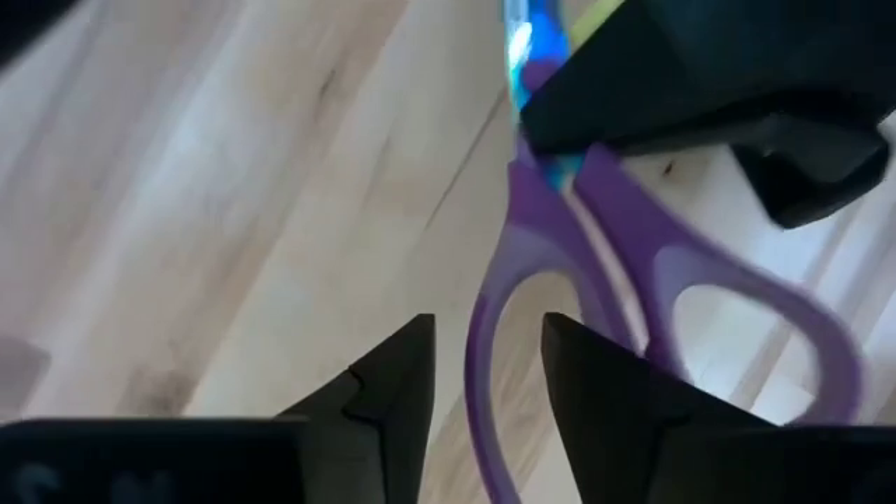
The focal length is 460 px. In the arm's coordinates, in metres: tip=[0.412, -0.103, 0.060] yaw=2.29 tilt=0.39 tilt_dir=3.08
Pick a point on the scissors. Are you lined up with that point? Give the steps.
Scissors: pixel (549, 231)
Going straight down, the gripper lands at: (434, 296)
Gap right in the picture ≈ 0.015 m
Gap up in the picture ≈ 0.025 m
Picture right, in the arm's axes = (cos(yaw), sin(yaw)) = (cos(2.29), sin(2.29)) = (-0.659, 0.752)
Picture up, in the arm's axes = (-sin(yaw), cos(yaw)) = (-0.752, -0.659)
Move = gap right × picture right + gap up × picture up = 0.015 × (-0.659, 0.752) + 0.025 × (-0.752, -0.659) = (-0.029, -0.005) m
New position = tip + move = (0.412, -0.103) + (-0.029, -0.005) = (0.383, -0.108) m
Distance to move = √((-0.029)² + (-0.005)²) = 0.029 m
Lined up (within 0.02 m)? 0.029 ≥ 0.02, so no
